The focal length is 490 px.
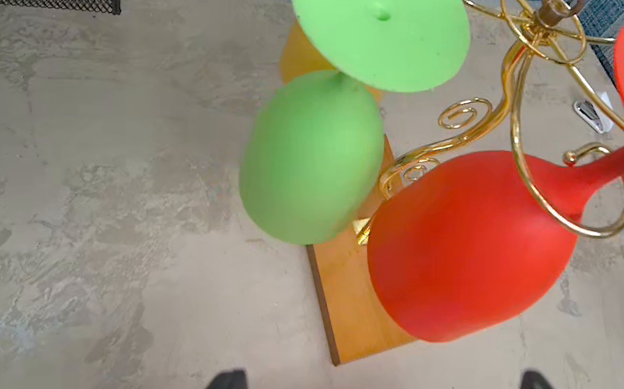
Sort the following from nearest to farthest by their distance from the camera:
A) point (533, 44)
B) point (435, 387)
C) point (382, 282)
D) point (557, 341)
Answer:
point (533, 44) → point (382, 282) → point (435, 387) → point (557, 341)

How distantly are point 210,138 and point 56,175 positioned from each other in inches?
5.46

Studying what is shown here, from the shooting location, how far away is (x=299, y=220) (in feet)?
0.927

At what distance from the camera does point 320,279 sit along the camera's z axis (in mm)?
484

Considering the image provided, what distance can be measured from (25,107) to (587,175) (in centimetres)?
49.7

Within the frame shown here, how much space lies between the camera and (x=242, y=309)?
475mm

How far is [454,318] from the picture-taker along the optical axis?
0.260 meters

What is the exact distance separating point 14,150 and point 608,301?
25.99 inches

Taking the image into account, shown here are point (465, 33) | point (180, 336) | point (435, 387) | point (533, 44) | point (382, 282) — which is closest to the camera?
point (465, 33)

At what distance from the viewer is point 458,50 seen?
0.195m

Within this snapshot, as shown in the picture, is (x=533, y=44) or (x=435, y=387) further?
(x=435, y=387)

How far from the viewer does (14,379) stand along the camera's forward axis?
1.364 ft

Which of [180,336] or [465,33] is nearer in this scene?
[465,33]

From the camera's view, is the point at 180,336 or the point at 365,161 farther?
the point at 180,336

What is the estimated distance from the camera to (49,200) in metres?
0.472

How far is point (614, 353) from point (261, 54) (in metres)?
0.534

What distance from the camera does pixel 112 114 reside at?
0.520m

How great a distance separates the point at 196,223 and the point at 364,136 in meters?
0.277

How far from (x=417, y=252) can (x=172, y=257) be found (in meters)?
0.279

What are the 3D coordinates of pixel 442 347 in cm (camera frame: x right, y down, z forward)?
(13.4, 14.2, 50.8)

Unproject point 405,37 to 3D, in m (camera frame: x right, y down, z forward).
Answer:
(0.038, -0.060, 0.189)

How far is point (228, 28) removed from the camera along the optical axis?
0.605 meters

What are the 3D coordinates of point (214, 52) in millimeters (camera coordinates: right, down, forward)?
(-112, -159, 584)
